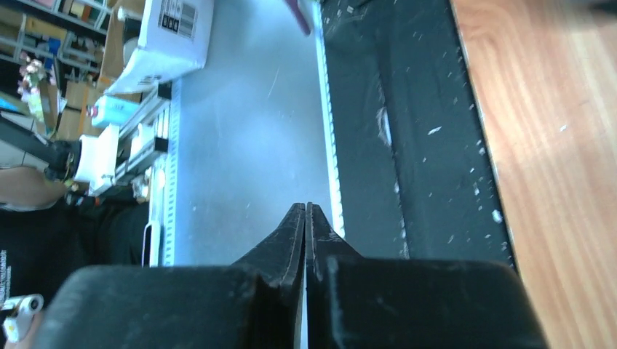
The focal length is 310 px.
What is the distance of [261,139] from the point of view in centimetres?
37.6

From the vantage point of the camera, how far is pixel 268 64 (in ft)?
1.28

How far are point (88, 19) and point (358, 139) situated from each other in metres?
4.41

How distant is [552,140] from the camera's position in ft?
0.58

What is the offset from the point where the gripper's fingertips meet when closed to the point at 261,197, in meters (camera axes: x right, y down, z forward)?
(-0.044, 0.010, 0.209)

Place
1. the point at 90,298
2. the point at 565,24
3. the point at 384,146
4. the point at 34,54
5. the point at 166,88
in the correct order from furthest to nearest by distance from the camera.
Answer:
the point at 34,54 → the point at 166,88 → the point at 384,146 → the point at 565,24 → the point at 90,298

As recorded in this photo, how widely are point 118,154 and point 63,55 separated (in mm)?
4156

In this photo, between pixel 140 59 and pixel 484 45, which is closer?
pixel 484 45

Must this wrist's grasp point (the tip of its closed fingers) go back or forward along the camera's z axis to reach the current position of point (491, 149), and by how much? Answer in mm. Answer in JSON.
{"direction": "forward", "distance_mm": 49}

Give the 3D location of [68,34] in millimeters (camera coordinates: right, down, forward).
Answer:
(-2860, -1668, 3722)

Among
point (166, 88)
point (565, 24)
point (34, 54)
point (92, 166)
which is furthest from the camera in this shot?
point (34, 54)

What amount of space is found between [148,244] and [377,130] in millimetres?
490

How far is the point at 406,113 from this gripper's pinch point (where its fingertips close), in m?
0.14

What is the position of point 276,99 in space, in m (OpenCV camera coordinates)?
(-0.034, -0.086, 0.366)

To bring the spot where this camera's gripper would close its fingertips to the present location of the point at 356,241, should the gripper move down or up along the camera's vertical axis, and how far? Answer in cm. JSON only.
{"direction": "down", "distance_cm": 3.8}

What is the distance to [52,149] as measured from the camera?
0.71 meters

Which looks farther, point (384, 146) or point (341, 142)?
point (341, 142)

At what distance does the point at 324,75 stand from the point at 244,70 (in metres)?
0.16

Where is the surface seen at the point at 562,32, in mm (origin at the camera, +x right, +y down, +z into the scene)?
(150, -82, 181)

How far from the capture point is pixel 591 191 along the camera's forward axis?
16.1cm

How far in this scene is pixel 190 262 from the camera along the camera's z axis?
45.7 cm

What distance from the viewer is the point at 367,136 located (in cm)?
26.5

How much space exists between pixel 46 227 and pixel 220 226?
1.991 feet

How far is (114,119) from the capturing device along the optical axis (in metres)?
3.05

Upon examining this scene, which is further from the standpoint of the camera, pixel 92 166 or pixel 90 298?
pixel 92 166

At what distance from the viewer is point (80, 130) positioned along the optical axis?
308.9 cm

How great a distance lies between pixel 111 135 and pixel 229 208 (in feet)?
1.78
